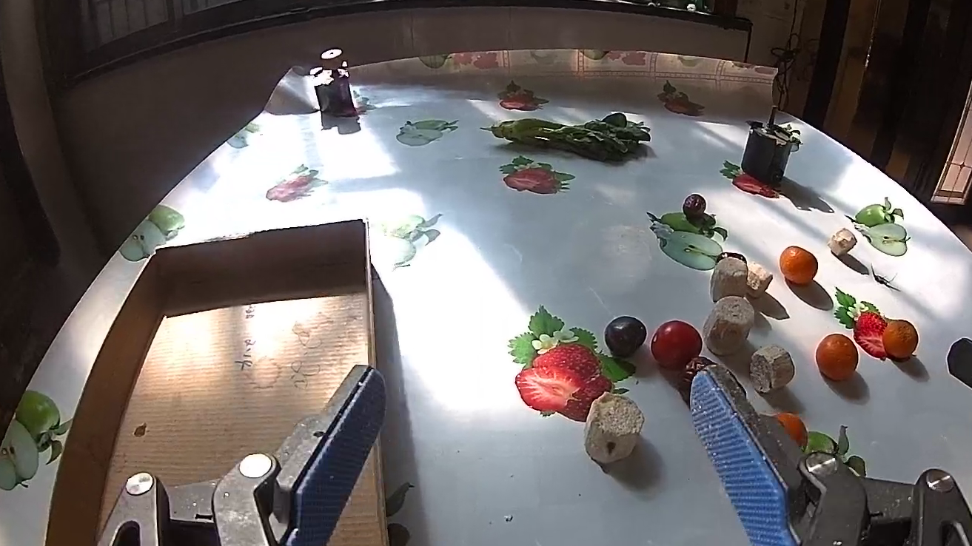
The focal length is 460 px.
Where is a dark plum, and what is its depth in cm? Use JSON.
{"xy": [624, 336], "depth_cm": 27.7}
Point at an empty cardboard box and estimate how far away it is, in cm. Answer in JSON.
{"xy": [246, 383], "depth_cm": 23.7}
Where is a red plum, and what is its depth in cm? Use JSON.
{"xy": [675, 342], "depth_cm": 26.5}
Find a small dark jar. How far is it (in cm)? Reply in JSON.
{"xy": [334, 81], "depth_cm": 61.6}
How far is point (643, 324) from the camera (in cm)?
28.5
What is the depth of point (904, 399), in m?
0.240
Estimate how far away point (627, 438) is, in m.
0.213
